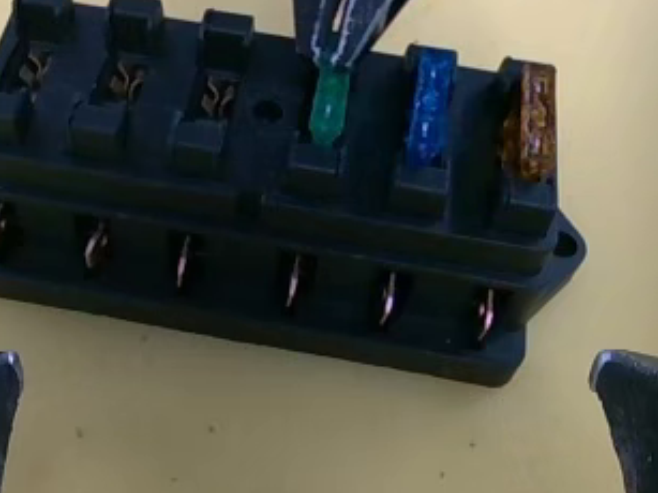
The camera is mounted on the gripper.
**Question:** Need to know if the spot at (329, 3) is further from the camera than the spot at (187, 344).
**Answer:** No.

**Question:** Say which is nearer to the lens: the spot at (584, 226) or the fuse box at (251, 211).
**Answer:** The fuse box at (251, 211).

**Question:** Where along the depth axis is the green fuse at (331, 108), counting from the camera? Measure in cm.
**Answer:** 12.3 centimetres.

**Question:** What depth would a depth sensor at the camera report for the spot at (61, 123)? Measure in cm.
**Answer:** 12.7 centimetres.

